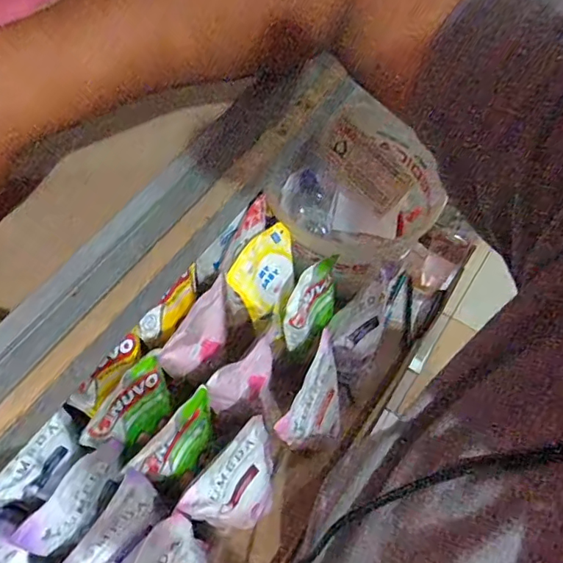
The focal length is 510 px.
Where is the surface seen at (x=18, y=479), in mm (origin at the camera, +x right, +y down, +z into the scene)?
(-302, 227, 579)

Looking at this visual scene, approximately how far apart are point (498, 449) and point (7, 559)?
21.11 inches

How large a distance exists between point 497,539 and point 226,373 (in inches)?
18.25

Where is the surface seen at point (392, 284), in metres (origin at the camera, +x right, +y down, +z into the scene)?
(0.186, 0.006, 0.845)

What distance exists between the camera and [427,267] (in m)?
0.850

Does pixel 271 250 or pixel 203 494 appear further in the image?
pixel 271 250

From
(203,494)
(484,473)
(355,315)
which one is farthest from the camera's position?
(355,315)

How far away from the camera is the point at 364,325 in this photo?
2.320ft

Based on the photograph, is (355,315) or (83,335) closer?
(83,335)

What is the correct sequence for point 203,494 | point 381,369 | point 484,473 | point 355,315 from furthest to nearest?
point 381,369, point 355,315, point 203,494, point 484,473

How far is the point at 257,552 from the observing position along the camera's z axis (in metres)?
0.667

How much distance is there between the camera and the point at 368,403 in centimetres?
77.6

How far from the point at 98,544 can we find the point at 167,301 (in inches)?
12.09

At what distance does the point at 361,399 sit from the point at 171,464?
11.76 inches

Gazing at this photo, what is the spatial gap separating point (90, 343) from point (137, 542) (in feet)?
1.119

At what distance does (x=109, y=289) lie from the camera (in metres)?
0.346

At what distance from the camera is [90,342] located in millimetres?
349

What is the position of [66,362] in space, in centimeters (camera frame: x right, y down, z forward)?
(-14.7, 5.5, 34.4)

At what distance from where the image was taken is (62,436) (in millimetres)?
614

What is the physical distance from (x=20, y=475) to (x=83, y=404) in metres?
0.115

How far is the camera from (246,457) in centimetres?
59.4

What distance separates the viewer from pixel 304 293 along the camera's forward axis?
687mm

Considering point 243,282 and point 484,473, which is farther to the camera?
point 243,282
